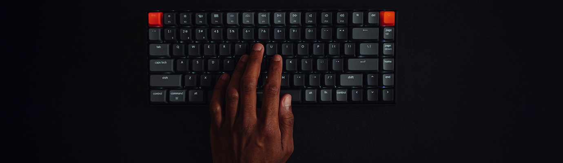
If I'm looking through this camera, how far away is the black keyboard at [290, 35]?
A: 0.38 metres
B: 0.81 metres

A

